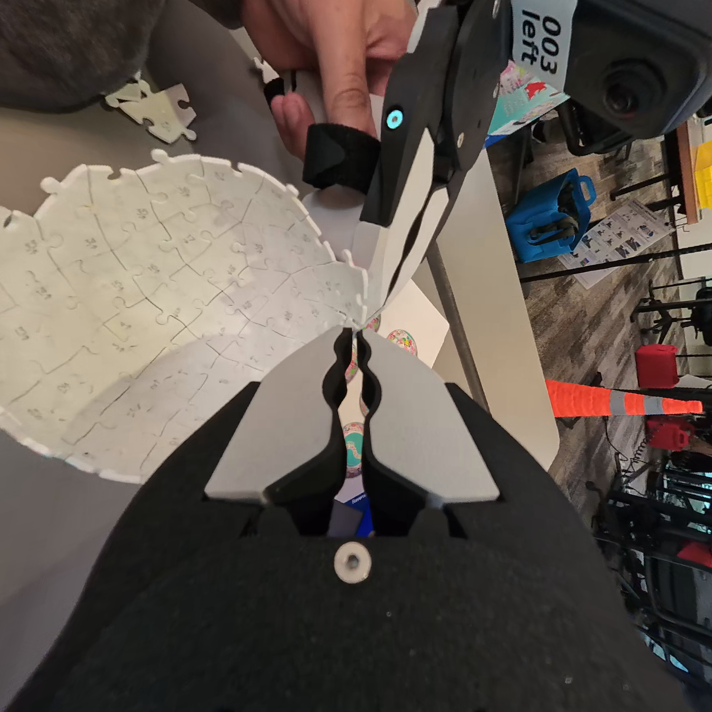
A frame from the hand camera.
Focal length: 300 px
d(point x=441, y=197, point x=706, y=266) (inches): 280.2
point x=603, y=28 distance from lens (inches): 4.1
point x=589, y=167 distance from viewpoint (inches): 102.4
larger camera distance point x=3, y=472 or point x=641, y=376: point x=641, y=376
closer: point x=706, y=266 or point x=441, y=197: point x=441, y=197
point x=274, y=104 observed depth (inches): 6.4
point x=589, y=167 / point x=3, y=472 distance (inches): 146.0
